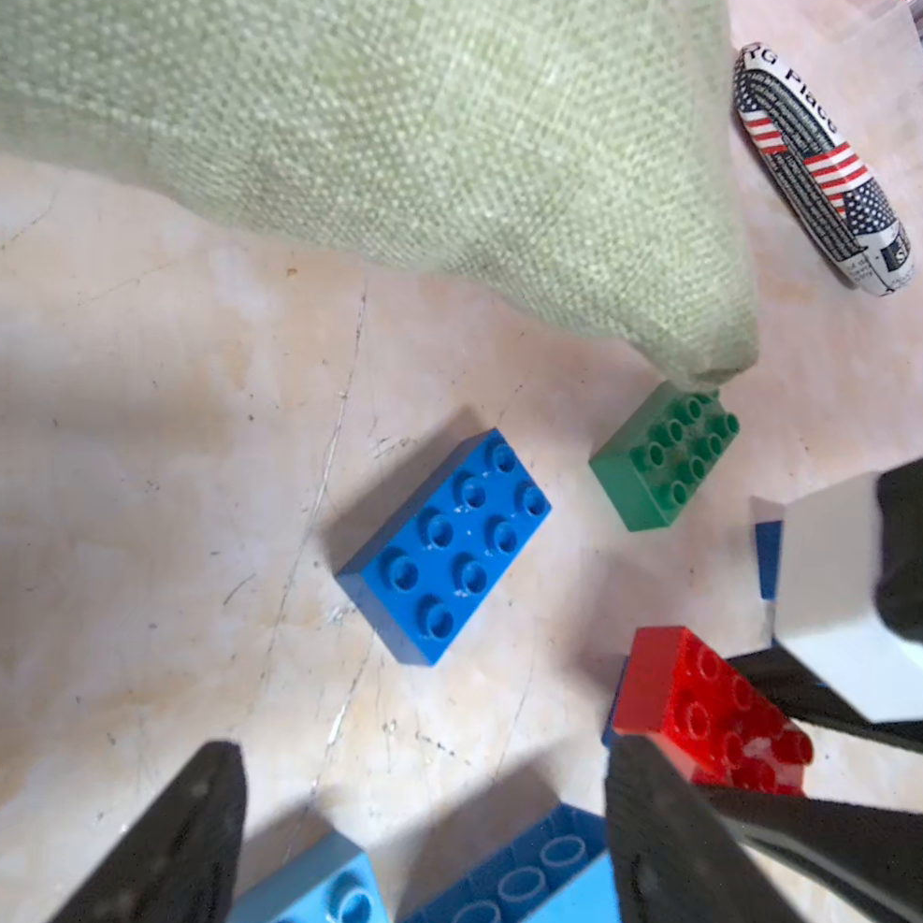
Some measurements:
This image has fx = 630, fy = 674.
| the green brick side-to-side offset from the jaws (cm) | right 9 |
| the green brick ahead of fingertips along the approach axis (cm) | 14 |
